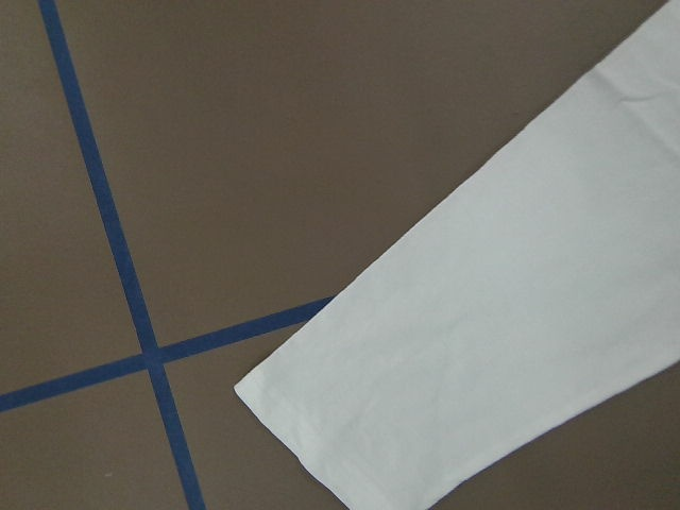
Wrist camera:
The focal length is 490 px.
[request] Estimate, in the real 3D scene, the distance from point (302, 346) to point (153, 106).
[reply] About 17.4 cm.
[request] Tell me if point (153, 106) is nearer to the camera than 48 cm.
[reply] Yes.
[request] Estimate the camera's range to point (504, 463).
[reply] About 30.4 cm.
